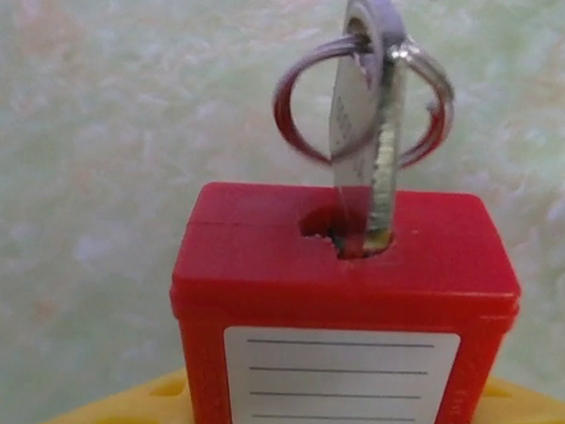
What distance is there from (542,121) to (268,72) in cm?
19.2

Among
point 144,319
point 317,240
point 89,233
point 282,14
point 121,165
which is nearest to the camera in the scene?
point 317,240

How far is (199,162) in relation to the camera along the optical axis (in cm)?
32.9

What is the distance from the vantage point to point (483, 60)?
35.2cm

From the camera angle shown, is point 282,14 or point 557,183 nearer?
point 557,183

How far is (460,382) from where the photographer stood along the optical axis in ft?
0.202

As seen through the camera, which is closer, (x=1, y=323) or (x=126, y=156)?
(x=1, y=323)

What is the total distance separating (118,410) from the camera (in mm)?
73

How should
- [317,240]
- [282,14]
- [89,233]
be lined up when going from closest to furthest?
[317,240]
[89,233]
[282,14]

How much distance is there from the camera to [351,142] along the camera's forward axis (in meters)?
0.061

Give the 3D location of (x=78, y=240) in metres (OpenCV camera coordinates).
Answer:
(-0.120, 0.017, 0.308)

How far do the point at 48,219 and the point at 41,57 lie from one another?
0.486 feet

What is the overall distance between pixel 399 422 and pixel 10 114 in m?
0.375

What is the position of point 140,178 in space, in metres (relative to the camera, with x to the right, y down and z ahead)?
(-0.090, -0.021, 0.327)

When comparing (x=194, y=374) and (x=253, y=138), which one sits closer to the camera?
(x=194, y=374)

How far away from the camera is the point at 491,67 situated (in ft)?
1.142

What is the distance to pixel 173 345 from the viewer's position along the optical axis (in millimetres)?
271

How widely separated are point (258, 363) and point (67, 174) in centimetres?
30.6

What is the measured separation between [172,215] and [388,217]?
26.6 cm

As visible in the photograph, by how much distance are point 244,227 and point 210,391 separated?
22 millimetres

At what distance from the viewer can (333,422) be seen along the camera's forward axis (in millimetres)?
67

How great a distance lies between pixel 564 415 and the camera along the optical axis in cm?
6.6

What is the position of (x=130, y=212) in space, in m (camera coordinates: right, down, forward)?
(-0.092, 0.000, 0.315)
